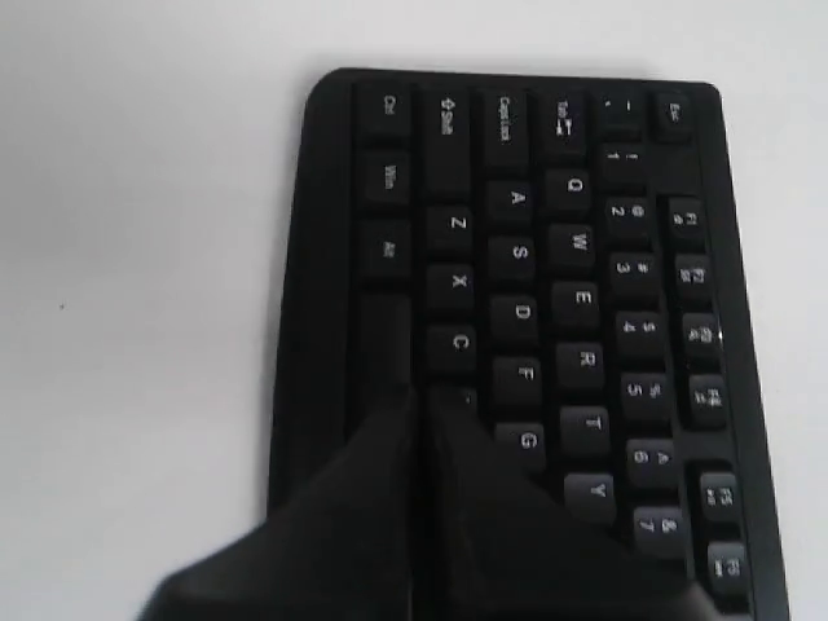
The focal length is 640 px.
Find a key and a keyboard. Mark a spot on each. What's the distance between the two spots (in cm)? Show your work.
Key: at (588, 492), depth ≈ 17.9 cm
Keyboard: at (533, 232), depth ≈ 20.1 cm
Offset across the image ≈ 7.5 cm
Depth offset = 20.1 - 17.9 = 2.2 cm
Straight-line distance = √(offset across the image² + depth offset²) = √(7.5² + 2.2²) = 7.8 cm
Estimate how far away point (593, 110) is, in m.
0.211
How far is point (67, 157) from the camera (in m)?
0.206
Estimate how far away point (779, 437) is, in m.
0.215
